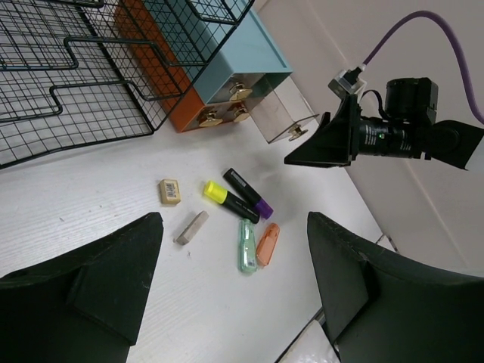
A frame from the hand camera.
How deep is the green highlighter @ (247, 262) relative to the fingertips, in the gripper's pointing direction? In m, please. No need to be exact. About 0.10 m
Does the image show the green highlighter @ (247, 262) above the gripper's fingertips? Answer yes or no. No
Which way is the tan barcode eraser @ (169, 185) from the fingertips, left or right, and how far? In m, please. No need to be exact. Left 0.10 m
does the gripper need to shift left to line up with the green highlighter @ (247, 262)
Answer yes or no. No
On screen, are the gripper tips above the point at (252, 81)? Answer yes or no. No
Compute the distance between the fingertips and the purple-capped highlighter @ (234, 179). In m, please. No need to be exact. About 0.34 m
